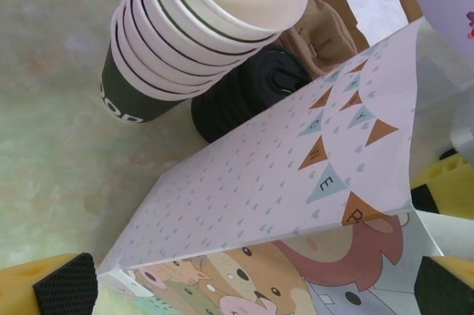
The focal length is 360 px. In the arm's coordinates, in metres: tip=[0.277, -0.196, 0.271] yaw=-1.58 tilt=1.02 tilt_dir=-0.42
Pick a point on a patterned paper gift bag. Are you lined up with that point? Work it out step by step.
Patterned paper gift bag: at (280, 243)
Where the gripper would land if lowered vertically: (87, 268)
Offset right in the picture ≈ 0.030 m
Offset up in the picture ≈ 0.006 m
Picture right, in the arm's axes = (cos(yaw), sin(yaw)) = (cos(-1.58), sin(-1.58)) = (-0.009, -1.000)
Picture up, in the arm's axes = (-sin(yaw), cos(yaw)) = (1.000, -0.009)
Move = offset right × picture right + offset up × picture up = 0.030 × (-0.009, -1.000) + 0.006 × (1.000, -0.009) = (0.006, -0.030) m
New position = tip + move = (0.277, -0.196) + (0.006, -0.030) = (0.283, -0.226) m
Distance to move = √(0.006² + (-0.030)²) = 0.031 m
Lined up (within 0.02 m)? 0.031 ≥ 0.02, so no
